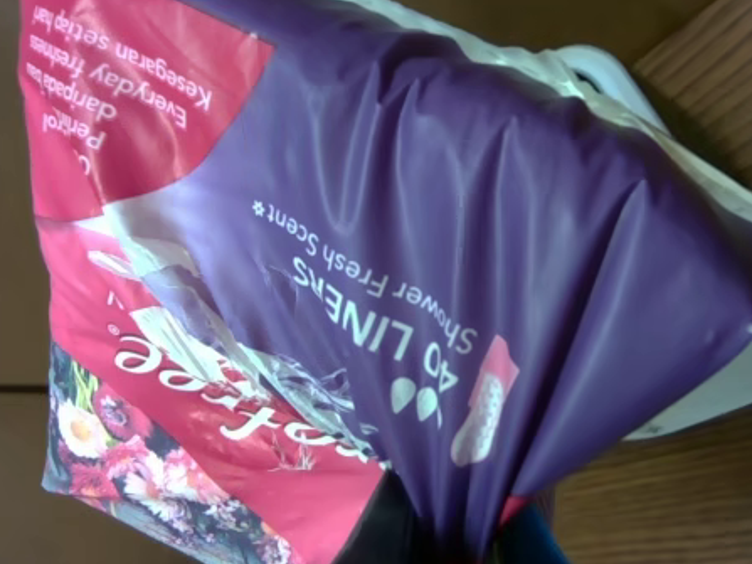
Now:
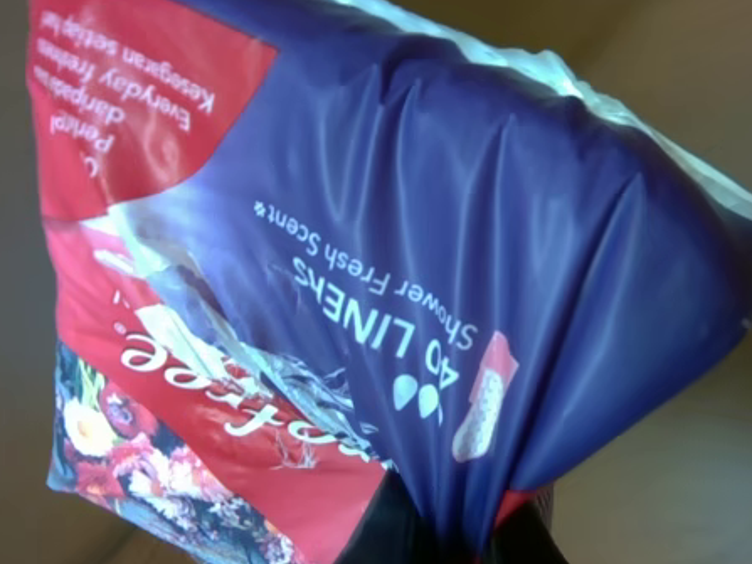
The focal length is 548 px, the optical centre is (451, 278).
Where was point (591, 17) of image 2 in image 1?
out of view
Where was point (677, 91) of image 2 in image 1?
out of view
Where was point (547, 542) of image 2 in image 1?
on the gripper
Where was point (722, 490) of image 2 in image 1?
out of view
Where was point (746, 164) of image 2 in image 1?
out of view
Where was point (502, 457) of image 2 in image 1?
moved
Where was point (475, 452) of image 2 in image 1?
moved
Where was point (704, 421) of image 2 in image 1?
out of view
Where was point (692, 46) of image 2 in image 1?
out of view
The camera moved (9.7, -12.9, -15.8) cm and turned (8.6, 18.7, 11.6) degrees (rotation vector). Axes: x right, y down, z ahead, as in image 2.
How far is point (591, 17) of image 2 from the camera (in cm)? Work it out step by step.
Match in image 1: out of view, so can't triangulate
Estimated depth ≈ 33.6 cm
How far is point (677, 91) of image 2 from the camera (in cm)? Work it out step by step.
Match in image 1: out of view, so can't triangulate
Estimated depth ≈ 30.2 cm
